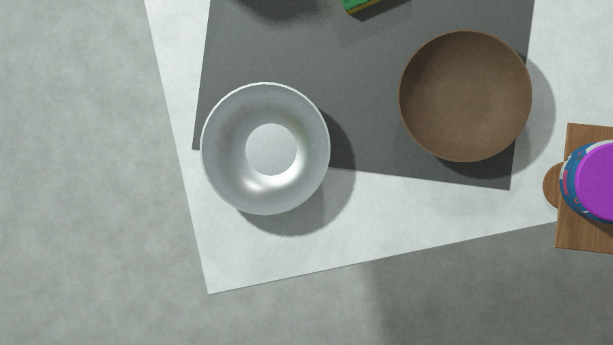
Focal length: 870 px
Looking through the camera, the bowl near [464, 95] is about 4.1 ft away.
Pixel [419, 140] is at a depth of 4.0 ft.
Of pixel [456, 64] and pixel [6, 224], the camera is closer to pixel [456, 64].
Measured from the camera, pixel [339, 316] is 7.0 ft away.
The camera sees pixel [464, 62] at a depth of 4.1 ft.
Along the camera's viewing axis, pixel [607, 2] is 4.0 ft out.
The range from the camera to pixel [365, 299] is 7.0 ft.
